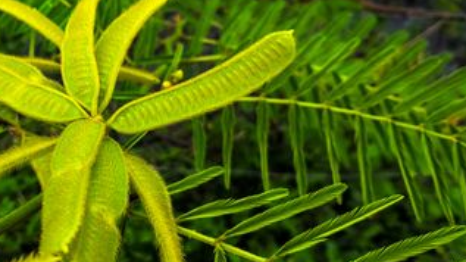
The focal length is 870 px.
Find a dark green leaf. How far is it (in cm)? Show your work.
Location: (334, 225)
Endpoints: (274, 255), (402, 196)
Span in pixels = sqrt((402 - 274)^2 + (255 - 196)^2) = 141 px
Real span: about 4.6 cm
Distance from the camera = focal length * real span / span in pixels = 870 * 4.6 / 141 = 28.4 cm
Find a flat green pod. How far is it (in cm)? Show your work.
Location: (209, 87)
Endpoints: (115, 130), (294, 47)
Span in pixels = sqrt((294 - 115)^2 + (130 - 47)^2) = 197 px
Real span: about 5.8 cm
Distance from the camera = focal length * real span / span in pixels = 870 * 5.8 / 197 = 25.6 cm
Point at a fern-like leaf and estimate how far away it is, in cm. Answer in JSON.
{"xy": [396, 253], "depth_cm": 28.1}
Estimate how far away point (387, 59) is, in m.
0.424
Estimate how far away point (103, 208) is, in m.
0.241
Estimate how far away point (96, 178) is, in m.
0.249
